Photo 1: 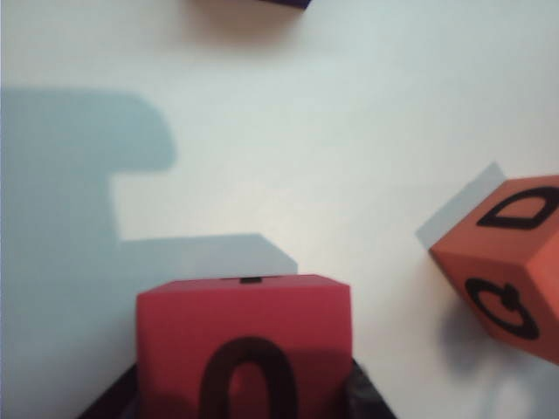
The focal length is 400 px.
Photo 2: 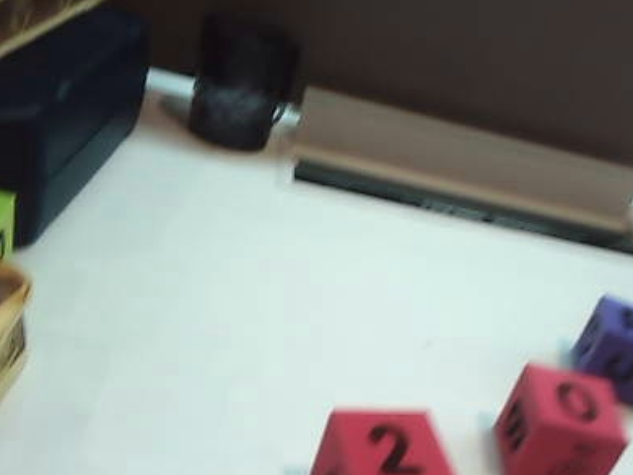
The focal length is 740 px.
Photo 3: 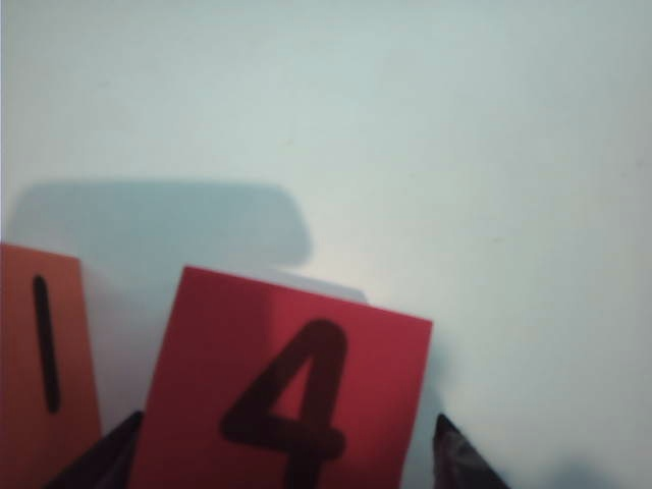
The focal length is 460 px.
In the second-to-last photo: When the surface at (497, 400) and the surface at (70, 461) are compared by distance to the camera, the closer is the surface at (70, 461).
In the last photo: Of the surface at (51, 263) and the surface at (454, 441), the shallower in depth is the surface at (454, 441).
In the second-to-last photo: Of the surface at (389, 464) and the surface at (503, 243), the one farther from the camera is the surface at (503, 243).
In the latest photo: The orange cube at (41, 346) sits 0.10 meters from the camera.
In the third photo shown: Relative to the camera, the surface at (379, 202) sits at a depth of 0.14 meters.
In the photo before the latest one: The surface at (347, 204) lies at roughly 0.65 meters from the camera.
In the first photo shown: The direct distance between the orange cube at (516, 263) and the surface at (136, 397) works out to 0.12 meters.
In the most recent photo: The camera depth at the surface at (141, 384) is 0.13 meters.
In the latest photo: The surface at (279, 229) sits 0.14 meters from the camera.
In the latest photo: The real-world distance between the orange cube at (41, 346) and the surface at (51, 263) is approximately 0.02 meters.
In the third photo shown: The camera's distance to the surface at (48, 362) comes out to 0.11 meters.
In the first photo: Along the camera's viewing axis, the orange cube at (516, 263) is 0.13 meters out.
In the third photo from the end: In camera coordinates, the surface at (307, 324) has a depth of 0.09 meters.
